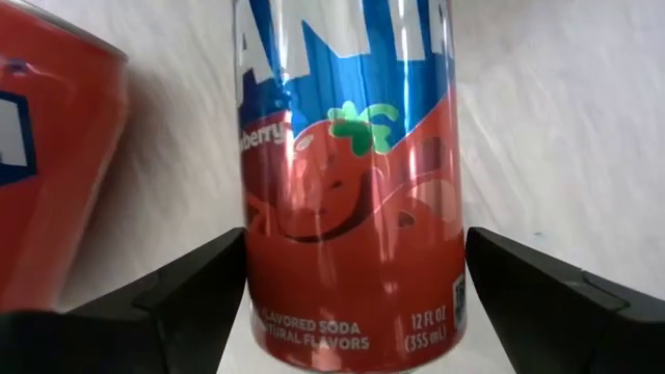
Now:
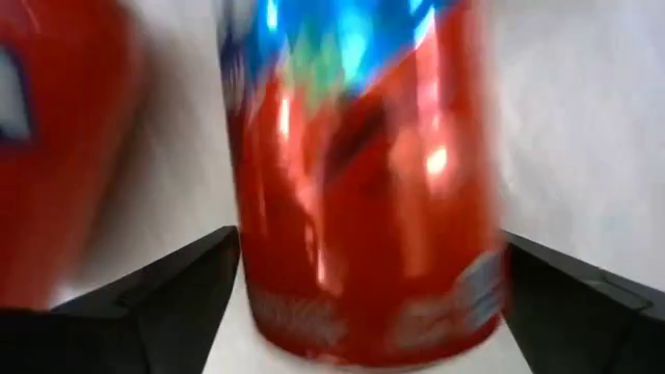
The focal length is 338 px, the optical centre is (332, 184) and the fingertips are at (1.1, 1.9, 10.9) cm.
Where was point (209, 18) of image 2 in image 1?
[188, 53]
